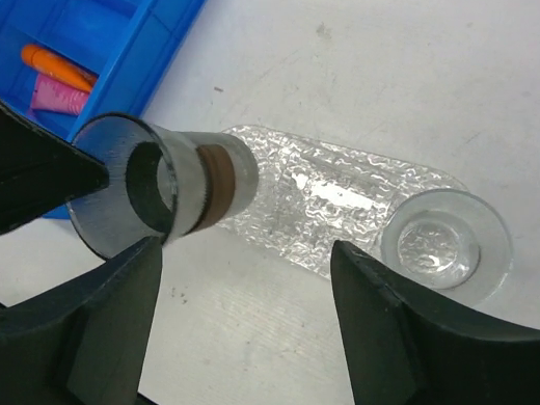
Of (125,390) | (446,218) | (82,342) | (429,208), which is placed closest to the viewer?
(82,342)

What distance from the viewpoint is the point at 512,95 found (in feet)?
1.252

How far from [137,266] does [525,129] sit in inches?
15.10

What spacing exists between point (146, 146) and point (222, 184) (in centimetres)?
5.3

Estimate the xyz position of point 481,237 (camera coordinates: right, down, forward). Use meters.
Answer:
(0.154, 0.025, 0.304)

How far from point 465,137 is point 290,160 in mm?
168

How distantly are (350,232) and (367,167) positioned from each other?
66 mm

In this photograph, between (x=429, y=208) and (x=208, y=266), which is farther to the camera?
(x=208, y=266)

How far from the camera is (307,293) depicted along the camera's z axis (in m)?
0.410

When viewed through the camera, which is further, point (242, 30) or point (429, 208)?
point (242, 30)

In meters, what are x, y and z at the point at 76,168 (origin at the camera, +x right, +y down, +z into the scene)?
(-0.107, -0.019, 0.222)

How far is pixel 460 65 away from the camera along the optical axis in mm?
396

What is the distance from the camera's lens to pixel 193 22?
0.474 metres

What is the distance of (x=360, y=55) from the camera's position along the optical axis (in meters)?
0.421

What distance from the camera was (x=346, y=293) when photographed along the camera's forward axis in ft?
0.419

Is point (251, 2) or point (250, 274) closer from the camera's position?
point (250, 274)

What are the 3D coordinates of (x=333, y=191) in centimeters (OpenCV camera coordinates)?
(6.4, -1.1, 41.3)

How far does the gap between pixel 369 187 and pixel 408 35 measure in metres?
0.158

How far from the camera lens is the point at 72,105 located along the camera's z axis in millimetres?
474

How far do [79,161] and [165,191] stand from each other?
0.061m

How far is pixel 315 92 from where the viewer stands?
0.429m

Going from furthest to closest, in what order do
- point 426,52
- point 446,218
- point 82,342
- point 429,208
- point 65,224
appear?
point 65,224 → point 426,52 → point 446,218 → point 429,208 → point 82,342

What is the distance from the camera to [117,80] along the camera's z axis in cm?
41.6
